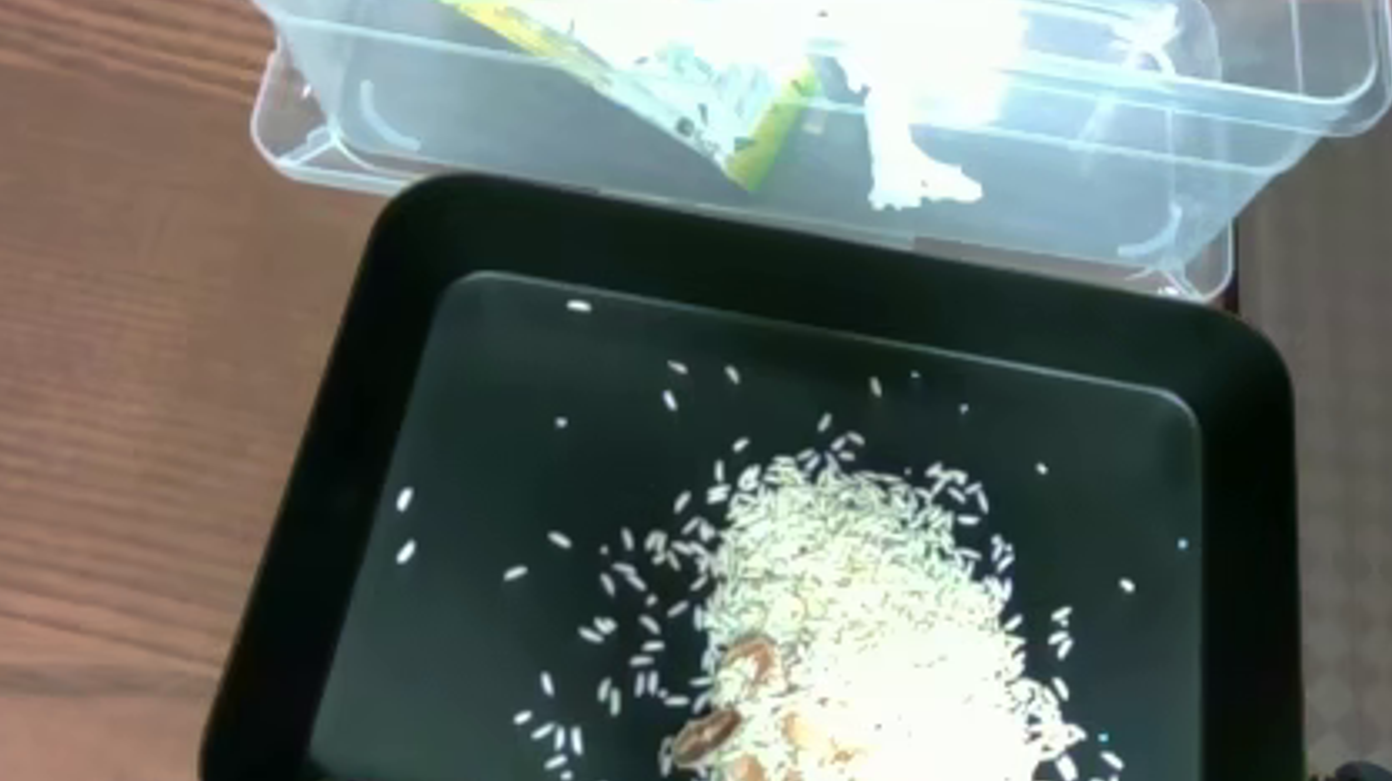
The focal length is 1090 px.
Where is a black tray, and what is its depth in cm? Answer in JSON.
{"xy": [1119, 388], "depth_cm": 35.6}
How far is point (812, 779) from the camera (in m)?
0.29
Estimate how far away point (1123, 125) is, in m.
0.29
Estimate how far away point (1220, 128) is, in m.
0.28
